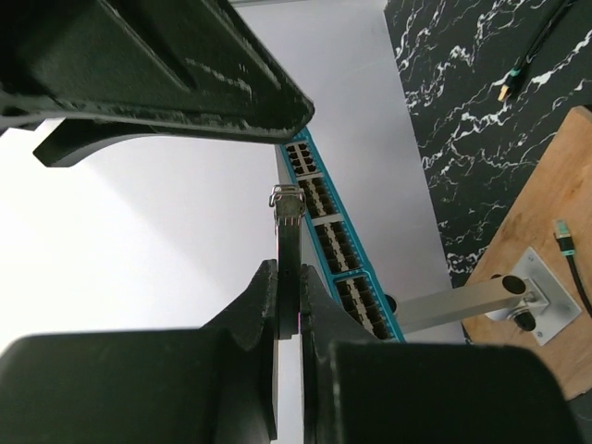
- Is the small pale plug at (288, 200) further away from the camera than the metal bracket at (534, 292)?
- Nope.
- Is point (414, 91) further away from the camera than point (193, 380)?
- Yep.
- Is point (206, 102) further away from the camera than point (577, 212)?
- Nope.
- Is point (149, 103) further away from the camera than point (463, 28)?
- Nope.
